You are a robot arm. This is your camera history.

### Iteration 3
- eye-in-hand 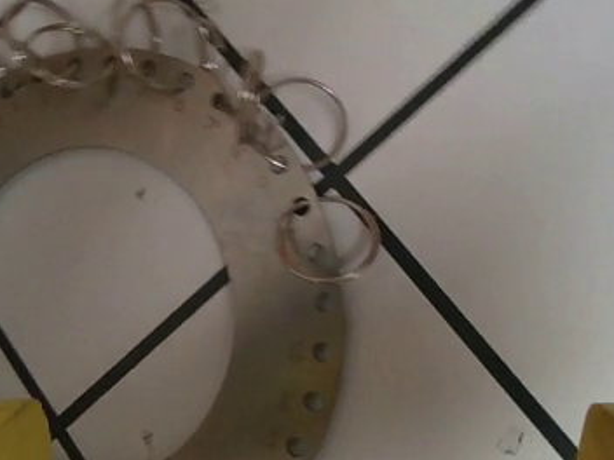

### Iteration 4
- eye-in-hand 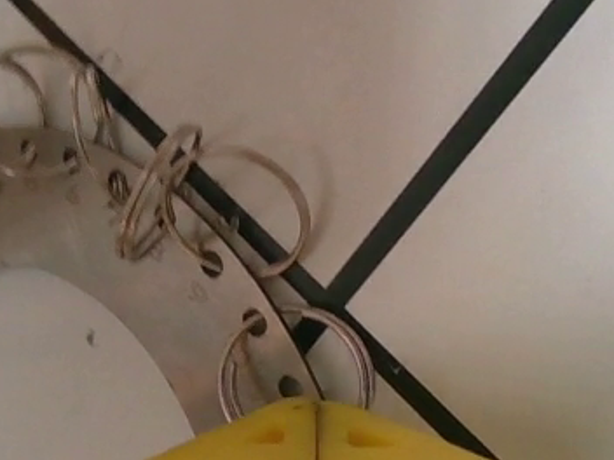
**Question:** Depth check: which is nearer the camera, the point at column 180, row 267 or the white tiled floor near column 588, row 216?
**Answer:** The white tiled floor near column 588, row 216

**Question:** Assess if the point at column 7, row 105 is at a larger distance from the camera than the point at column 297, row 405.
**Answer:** Yes

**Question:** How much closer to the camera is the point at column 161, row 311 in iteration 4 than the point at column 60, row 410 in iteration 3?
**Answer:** 6.5 centimeters

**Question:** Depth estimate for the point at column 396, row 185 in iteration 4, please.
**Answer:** 9.5 centimeters

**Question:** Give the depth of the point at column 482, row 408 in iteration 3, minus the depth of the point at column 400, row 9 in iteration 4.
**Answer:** 6.3 centimeters

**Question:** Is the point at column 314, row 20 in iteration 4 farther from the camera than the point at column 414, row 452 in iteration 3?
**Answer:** No

